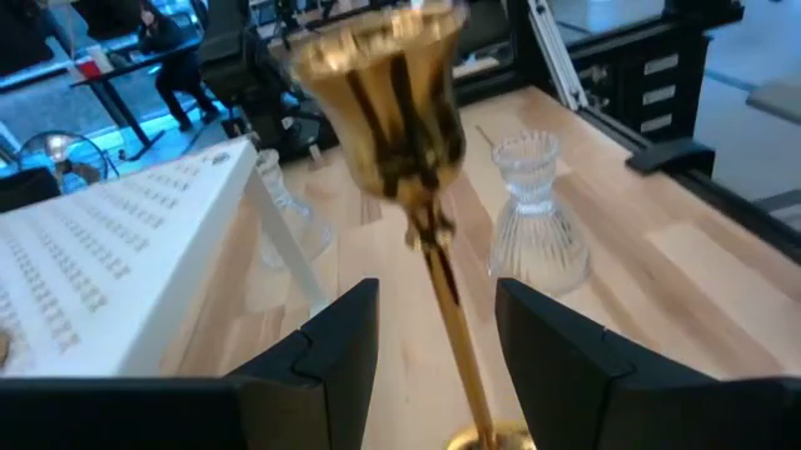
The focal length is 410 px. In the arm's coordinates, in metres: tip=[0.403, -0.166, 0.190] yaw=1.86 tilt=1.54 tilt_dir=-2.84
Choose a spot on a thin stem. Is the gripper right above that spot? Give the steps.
Thin stem: at (441, 300)
Where the gripper would land: (441, 299)
Error right in the image ≈ 0.001 m
Error up in the image ≈ 0.002 m
Image right, in the arm's axes = (cos(yaw), sin(yaw)) = (cos(1.86), sin(1.86)) = (-0.285, 0.958)
Image up, in the arm's axes = (-sin(yaw), cos(yaw)) = (-0.958, -0.285)
Move = error right · image right + error up · image up = 0.001 · (-0.285, 0.958) + 0.002 · (-0.958, -0.285) = (-0.002, 0.000) m
New position = tip + move = (0.403, -0.166) + (-0.002, 0.000) = (0.401, -0.166) m
Length of the move = √((-0.002)² + 0.000²) = 0.002 m
Lined up (within 0.02 m)? 0.002 < 0.02, so yes
